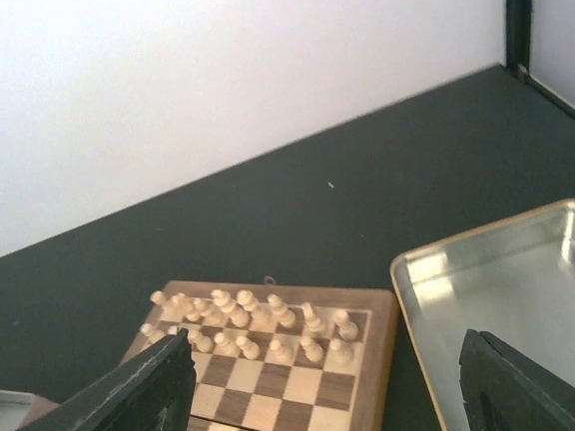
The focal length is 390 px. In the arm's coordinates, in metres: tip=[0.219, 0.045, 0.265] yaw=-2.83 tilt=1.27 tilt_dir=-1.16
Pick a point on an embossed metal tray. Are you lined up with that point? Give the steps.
Embossed metal tray: at (544, 277)
Spot straight below the gripper: below the image
Gap right in the image ≈ 0.132 m
Gap up in the image ≈ 0.175 m
Image right, in the arm's axes = (cos(yaw), sin(yaw)) = (cos(-2.83), sin(-2.83)) = (-0.952, -0.307)
Image up, in the arm's axes = (-sin(yaw), cos(yaw)) = (0.307, -0.952)
Move = gap right × image right + gap up × image up = 0.132 × (-0.952, -0.307) + 0.175 × (0.307, -0.952) = (-0.072, -0.207) m
Goal = tip + move = (0.219, 0.045) + (-0.072, -0.207) = (0.147, -0.162) m
Length of the move = √((-0.072)² + (-0.207)²) = 0.219 m
Lined up (within 0.02 m)? 0.219 ≥ 0.02, so no
